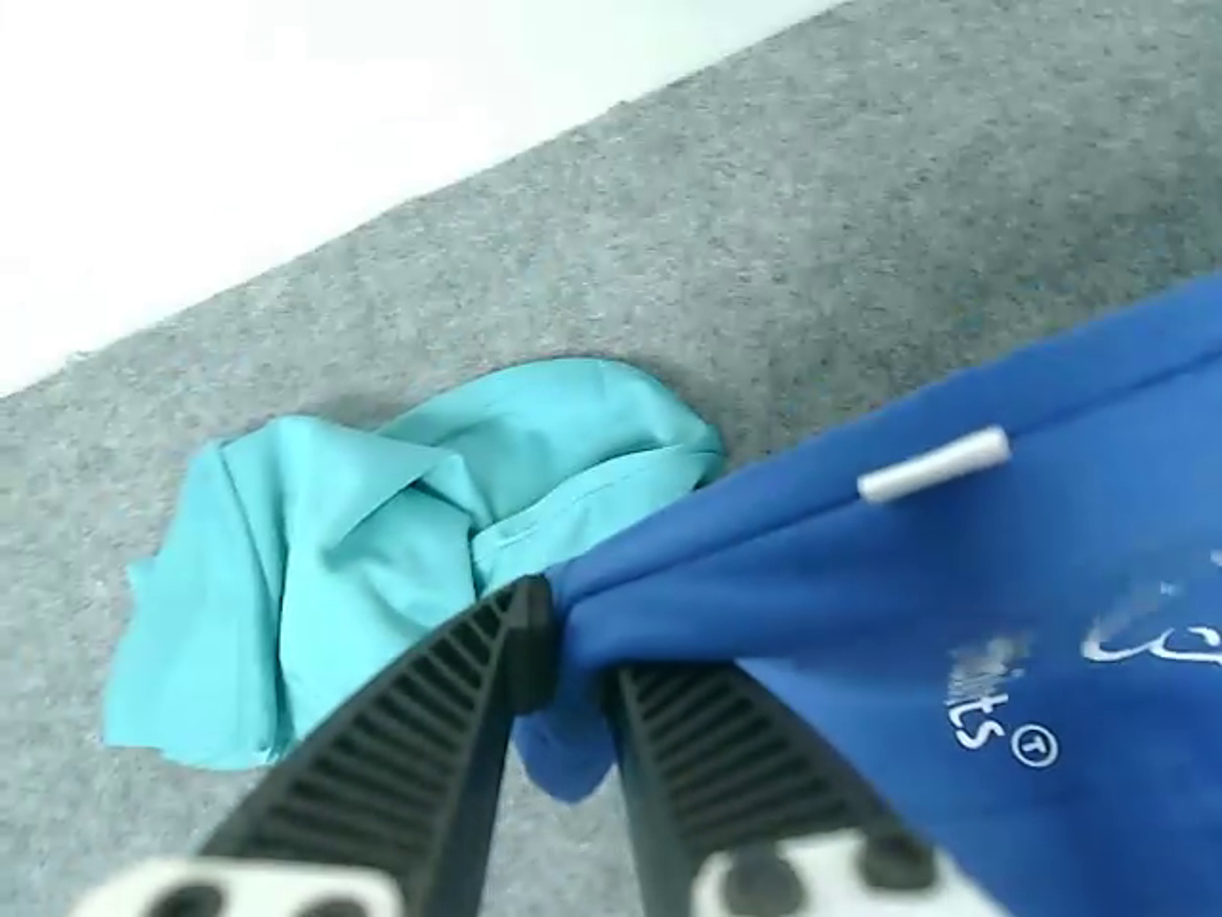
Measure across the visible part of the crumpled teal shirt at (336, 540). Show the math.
Real size: about 23.3 cm
Edges: (106, 690), (614, 361)
Size in pixels = sqrt((614 - 106)^2 + (690 - 361)^2) = 605 px
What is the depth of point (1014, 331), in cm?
30.4
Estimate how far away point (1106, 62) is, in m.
0.320
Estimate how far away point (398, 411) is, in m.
0.362
